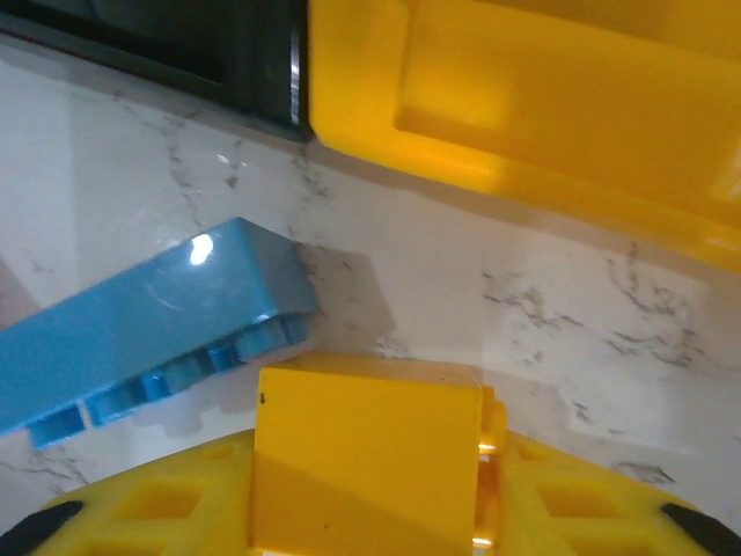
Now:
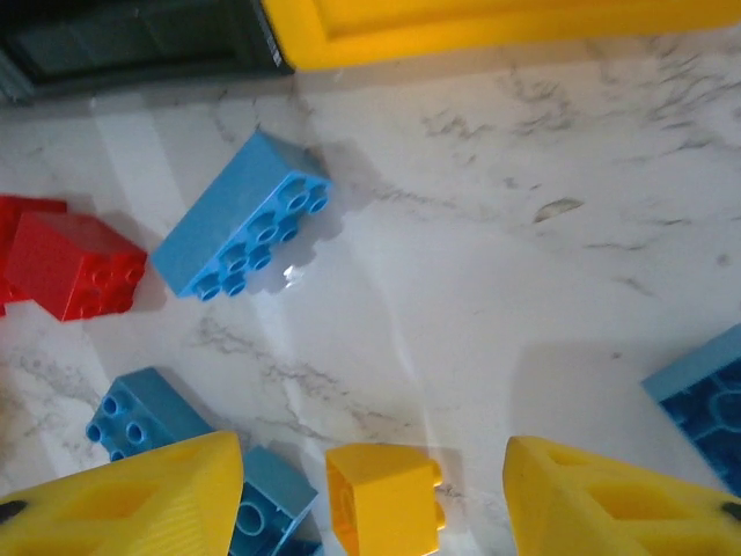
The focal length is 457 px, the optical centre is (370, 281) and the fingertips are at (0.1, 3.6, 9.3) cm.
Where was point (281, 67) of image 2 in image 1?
[297, 125]
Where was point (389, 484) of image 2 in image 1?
out of view
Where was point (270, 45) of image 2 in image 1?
[293, 91]
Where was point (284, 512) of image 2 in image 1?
out of view
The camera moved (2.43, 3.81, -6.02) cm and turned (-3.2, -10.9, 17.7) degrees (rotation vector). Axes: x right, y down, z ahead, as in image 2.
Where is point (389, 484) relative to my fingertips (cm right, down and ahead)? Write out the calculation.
Match in image 1: out of view, so can't triangulate
Depth ~ 14.7 cm
Right of the camera = (x - centre x) * depth / focal length = (389 - 370) * 14.7 / 457 = 0.6 cm
Down from the camera = (y - centre y) * depth / focal length = (484 - 281) * 14.7 / 457 = 6.5 cm
From the fingertips = (right, down, depth) - fingertips = (0.6, 6.5, 14.7) - (0.1, 3.6, 9.3) = (0.5, 2.9, 5.4) cm
If I closed now, would that point be between the fingertips? no
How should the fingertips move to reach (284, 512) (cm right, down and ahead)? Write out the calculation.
Match in image 1: out of view, so can't triangulate
Depth ~ 16.2 cm
Right of the camera = (x - centre x) * depth / focal length = (284 - 370) * 16.2 / 457 = -3.0 cm
Down from the camera = (y - centre y) * depth / focal length = (512 - 281) * 16.2 / 457 = 8.2 cm
From the fingertips = (right, down, depth) - fingertips = (-3.0, 8.2, 16.2) - (0.1, 3.6, 9.3) = (-3.1, 4.6, 6.9) cm
If I closed now, would that point be between the fingertips? no
